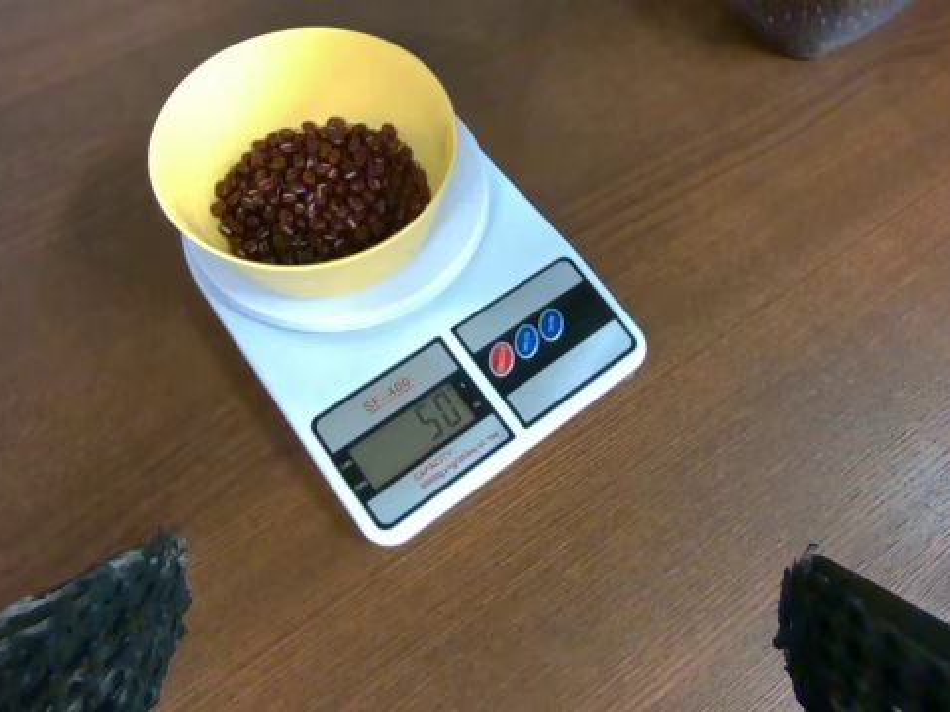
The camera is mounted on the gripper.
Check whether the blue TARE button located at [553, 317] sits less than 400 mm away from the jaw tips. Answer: Yes
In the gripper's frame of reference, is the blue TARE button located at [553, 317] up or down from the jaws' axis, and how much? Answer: Down by 42 mm
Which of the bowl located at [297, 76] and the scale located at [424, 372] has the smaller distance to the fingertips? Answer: The scale
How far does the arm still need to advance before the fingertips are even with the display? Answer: 167 mm
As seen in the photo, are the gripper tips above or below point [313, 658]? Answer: Above
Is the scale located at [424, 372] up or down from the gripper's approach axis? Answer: Down
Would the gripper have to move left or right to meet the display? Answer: Left
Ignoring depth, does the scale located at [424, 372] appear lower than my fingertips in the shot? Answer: No
